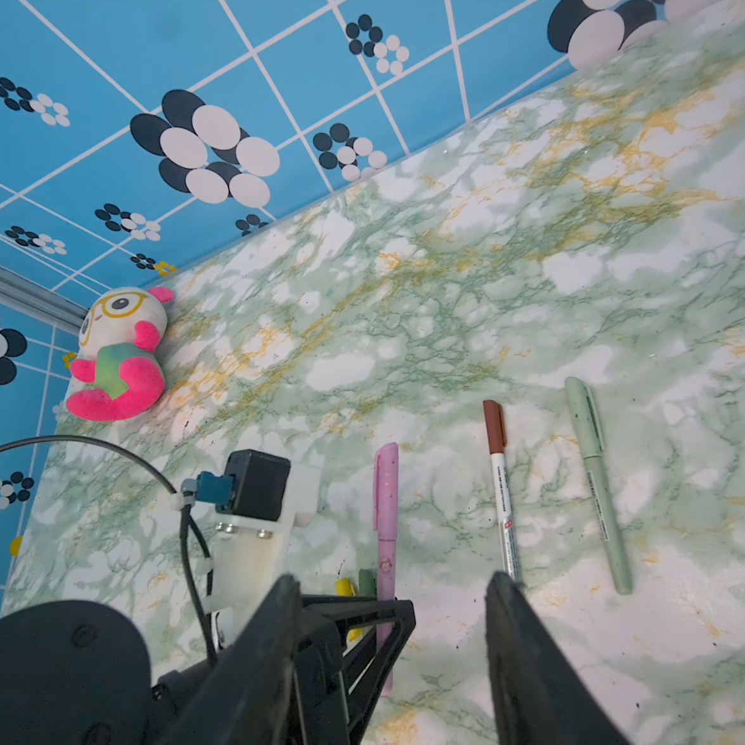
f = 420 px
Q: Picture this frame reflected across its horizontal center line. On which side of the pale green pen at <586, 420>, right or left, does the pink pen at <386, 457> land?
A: left
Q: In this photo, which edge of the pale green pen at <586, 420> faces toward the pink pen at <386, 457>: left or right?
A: left
